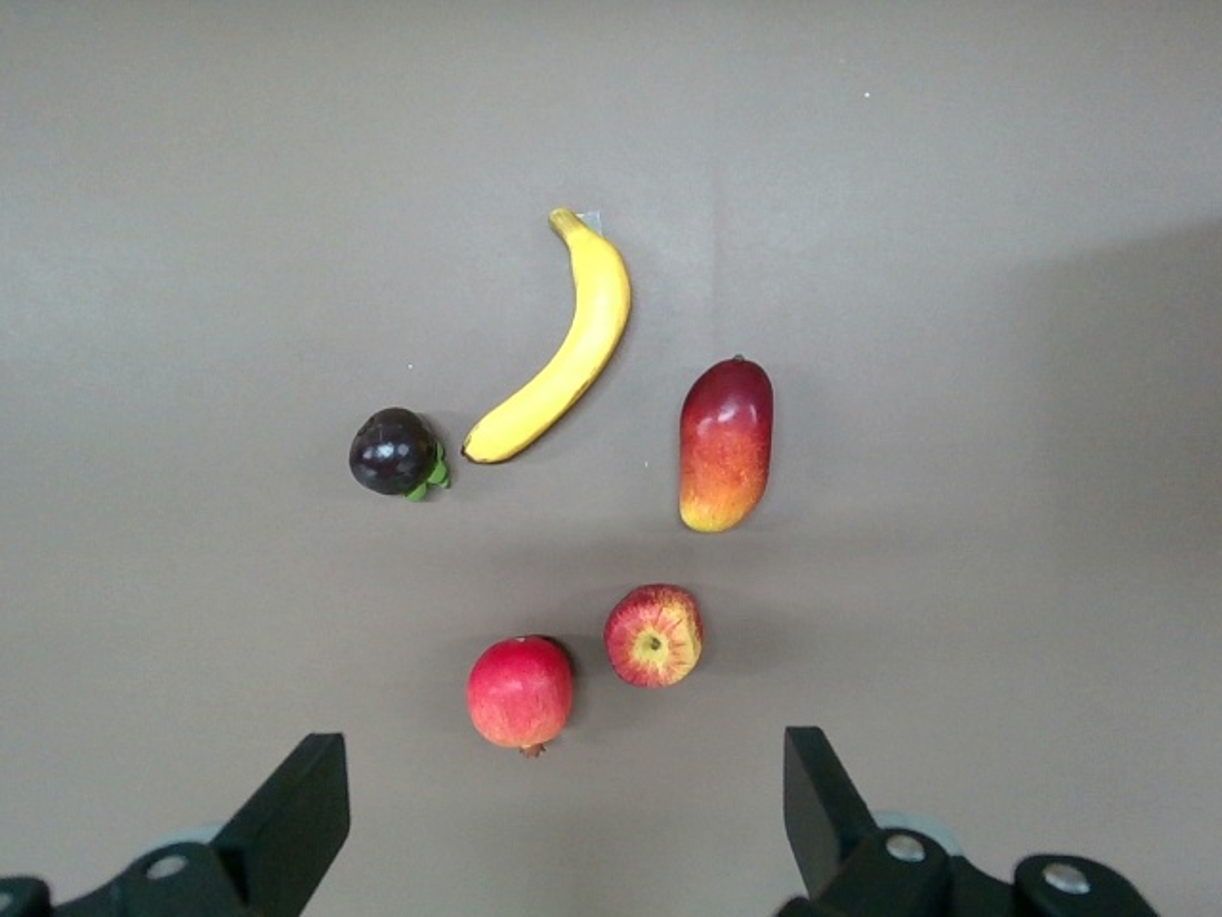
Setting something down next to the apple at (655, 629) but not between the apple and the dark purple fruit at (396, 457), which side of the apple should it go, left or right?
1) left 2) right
2) right

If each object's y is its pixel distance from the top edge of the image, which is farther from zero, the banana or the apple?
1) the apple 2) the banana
1) the apple

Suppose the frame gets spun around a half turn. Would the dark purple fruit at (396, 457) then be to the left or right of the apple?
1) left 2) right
2) right

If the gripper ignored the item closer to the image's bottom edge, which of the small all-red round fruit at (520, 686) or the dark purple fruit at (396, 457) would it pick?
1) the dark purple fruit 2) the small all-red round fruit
1) the dark purple fruit

